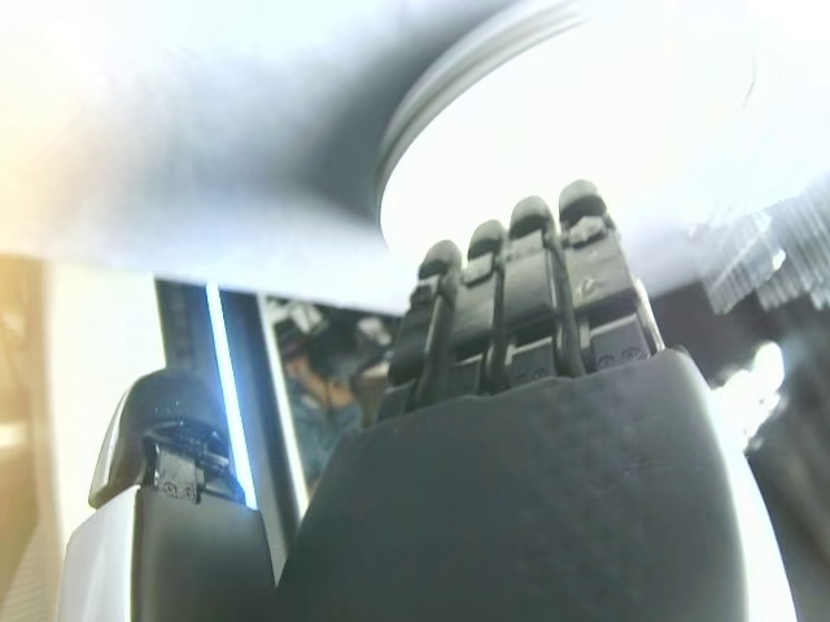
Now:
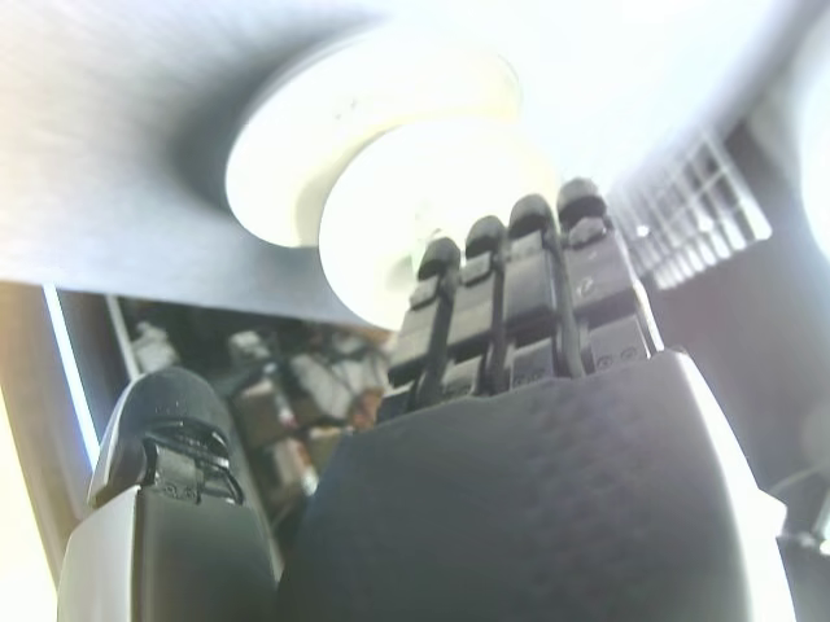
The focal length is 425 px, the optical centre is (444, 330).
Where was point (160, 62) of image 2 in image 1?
[303, 50]
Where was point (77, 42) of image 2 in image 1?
[216, 31]
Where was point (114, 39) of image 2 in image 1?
[255, 25]
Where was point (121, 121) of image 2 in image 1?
[263, 120]
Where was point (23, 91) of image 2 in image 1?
[166, 91]
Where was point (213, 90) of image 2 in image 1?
[358, 80]
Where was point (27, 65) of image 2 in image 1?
[168, 61]
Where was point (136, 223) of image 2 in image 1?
[278, 226]
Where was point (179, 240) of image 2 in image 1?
[317, 242]
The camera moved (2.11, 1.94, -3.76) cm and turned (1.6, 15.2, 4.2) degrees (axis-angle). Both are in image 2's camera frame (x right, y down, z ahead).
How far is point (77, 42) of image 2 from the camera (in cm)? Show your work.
Match in image 1: (216, 31)
Lens distortion: too large to triangulate
Estimated depth ≈ 15.0 cm
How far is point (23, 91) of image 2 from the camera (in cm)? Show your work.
Match in image 1: (166, 91)
Lens distortion: too large to triangulate
Estimated depth ≈ 15.7 cm
